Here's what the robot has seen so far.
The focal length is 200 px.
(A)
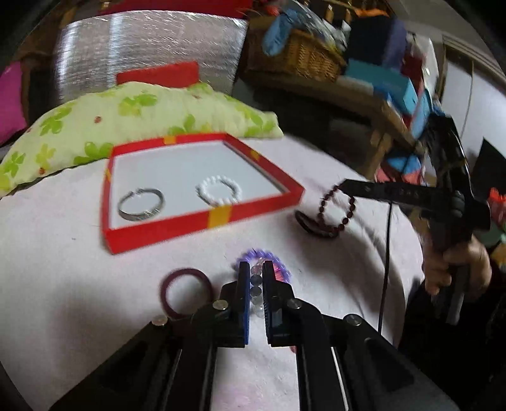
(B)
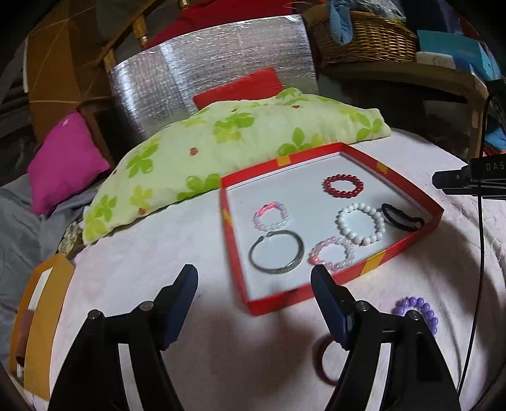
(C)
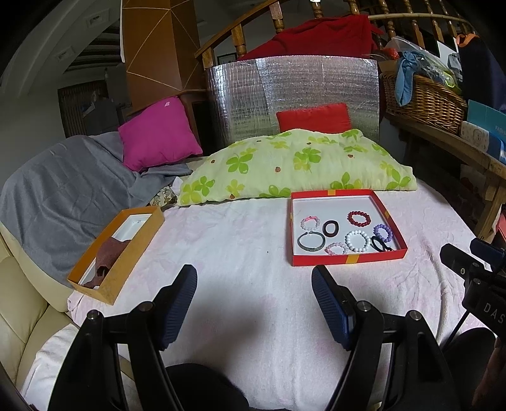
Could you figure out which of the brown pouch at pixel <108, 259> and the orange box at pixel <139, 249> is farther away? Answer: the orange box
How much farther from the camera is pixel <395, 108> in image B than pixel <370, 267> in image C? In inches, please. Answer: 13.4 inches
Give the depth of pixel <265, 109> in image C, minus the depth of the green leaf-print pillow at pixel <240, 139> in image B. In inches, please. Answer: 25.0 inches
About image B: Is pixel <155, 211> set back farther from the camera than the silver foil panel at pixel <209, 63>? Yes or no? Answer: no
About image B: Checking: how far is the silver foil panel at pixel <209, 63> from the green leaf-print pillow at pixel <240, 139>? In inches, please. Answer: 26.2 inches
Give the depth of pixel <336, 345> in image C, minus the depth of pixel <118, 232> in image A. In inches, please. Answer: 3.5 inches
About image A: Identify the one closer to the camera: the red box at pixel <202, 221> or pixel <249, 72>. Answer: the red box at pixel <202, 221>
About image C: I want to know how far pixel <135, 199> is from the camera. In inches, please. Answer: 26.6 inches
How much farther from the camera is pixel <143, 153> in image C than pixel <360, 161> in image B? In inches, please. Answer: 17.1 inches
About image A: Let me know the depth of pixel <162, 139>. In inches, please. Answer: 14.1 inches
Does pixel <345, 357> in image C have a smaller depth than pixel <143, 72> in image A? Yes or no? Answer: yes
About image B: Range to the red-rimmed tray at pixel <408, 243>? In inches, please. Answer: 6.4 inches
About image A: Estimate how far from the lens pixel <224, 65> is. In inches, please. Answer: 31.1 inches
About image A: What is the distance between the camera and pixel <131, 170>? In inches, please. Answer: 11.0 inches
